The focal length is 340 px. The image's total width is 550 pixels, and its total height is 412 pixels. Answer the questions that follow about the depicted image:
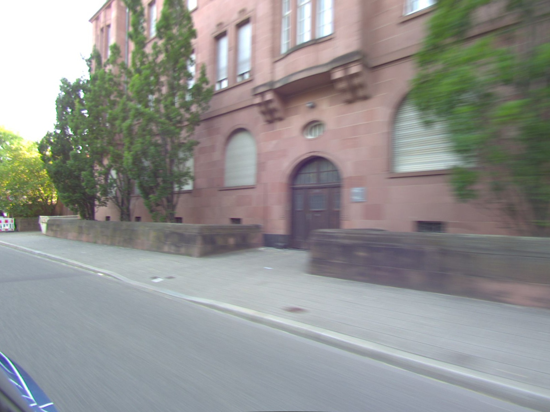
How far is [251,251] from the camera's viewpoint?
1205 cm

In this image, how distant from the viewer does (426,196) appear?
8917mm

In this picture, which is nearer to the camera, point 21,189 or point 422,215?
point 422,215

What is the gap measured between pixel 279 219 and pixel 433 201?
5.63m

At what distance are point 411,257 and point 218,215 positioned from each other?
1024 centimetres

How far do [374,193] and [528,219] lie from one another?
12.6ft

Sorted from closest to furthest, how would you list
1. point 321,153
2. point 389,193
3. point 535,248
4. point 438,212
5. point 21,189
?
point 535,248, point 438,212, point 389,193, point 321,153, point 21,189

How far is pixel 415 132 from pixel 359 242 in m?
4.30

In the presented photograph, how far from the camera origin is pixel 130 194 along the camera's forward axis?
17.7 metres

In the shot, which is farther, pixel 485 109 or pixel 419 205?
pixel 419 205

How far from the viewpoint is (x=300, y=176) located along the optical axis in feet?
42.3

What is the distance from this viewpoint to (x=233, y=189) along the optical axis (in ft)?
47.5

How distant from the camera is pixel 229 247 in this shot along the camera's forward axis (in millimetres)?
11844

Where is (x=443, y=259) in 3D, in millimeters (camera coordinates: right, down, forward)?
(2923, 901, 5819)

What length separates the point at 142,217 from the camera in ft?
66.2

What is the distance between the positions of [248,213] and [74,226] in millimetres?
11498

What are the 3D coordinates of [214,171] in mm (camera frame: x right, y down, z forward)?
(-2702, -1494, 15541)

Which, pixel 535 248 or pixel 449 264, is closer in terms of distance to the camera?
pixel 535 248

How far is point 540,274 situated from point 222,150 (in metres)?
12.6

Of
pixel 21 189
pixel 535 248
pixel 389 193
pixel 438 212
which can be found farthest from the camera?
pixel 21 189

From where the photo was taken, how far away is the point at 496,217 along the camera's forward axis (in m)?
7.76

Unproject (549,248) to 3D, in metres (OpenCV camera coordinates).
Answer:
(4.00, 0.60, 4.83)

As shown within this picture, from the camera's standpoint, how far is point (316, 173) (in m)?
12.0
